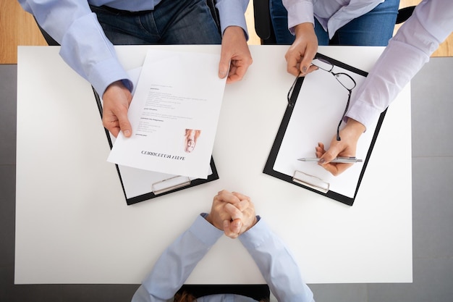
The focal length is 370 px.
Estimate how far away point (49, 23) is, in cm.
81.8
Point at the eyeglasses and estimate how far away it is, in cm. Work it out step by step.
Pixel: (338, 77)
Opposite edges: (311, 63), (349, 102)
Apparent size = √((349 - 311)² + (102 - 63)²) = 54 px
True size ≈ 12.6 cm
Depth = focal length × true size / apparent size = 370 × 12.6 / 54 = 86.3 cm
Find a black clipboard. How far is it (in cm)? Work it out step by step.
Pixel: (313, 178)
Opposite edges: (313, 191), (326, 56)
Apparent size = √((326 - 313)² + (191 - 56)²) = 136 px
True size ≈ 30.8 cm
Depth = focal length × true size / apparent size = 370 × 30.8 / 136 = 83.8 cm
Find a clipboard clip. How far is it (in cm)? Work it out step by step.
Pixel: (310, 181)
Opposite edges: (294, 174), (328, 187)
Apparent size = √((328 - 294)² + (187 - 174)²) = 36 px
True size ≈ 8.4 cm
Depth = focal length × true size / apparent size = 370 × 8.4 / 36 = 86.3 cm
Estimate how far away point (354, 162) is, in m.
0.83
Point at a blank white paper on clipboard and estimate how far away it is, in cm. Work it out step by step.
Pixel: (321, 128)
Opposite edges: (317, 177), (326, 57)
Apparent size = √((326 - 317)² + (177 - 57)²) = 120 px
True size ≈ 27.5 cm
Depth = focal length × true size / apparent size = 370 × 27.5 / 120 = 84.8 cm
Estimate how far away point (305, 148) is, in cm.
84.2
